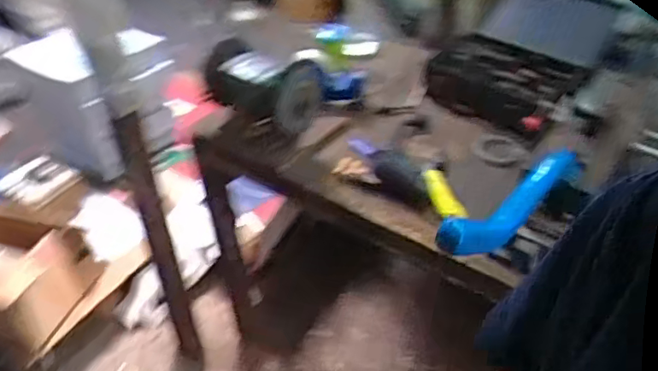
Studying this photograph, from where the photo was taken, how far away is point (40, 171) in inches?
78.39

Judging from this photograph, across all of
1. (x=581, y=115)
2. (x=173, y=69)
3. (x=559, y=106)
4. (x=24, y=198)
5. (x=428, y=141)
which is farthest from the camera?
(x=173, y=69)

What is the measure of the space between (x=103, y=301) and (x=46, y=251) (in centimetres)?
22.9

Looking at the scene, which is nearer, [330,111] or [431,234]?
[431,234]

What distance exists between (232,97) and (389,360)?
0.96m

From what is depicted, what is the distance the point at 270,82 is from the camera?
1.06 meters

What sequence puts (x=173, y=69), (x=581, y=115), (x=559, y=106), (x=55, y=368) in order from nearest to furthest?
1. (x=581, y=115)
2. (x=559, y=106)
3. (x=55, y=368)
4. (x=173, y=69)

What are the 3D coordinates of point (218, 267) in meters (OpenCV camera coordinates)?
(-0.360, 0.265, 1.823)

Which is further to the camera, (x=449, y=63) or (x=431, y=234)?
(x=449, y=63)

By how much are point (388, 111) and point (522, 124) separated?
33.9cm

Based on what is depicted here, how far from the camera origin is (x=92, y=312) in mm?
1714

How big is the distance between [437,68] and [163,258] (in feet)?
3.08

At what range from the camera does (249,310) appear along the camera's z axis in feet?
5.93

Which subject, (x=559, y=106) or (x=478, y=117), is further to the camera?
(x=478, y=117)

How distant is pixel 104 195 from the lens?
200.8cm

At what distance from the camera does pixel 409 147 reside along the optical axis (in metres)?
1.18

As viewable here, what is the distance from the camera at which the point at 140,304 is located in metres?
1.79

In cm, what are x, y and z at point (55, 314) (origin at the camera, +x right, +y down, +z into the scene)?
(-81.3, 38.3, 167.1)

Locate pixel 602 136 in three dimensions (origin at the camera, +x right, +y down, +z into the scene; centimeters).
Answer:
(46.2, -8.3, 94.9)

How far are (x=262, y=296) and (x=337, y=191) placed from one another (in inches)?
35.13

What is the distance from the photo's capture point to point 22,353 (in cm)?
169.5

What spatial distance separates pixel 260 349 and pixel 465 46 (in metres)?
1.06

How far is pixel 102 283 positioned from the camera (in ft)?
5.70
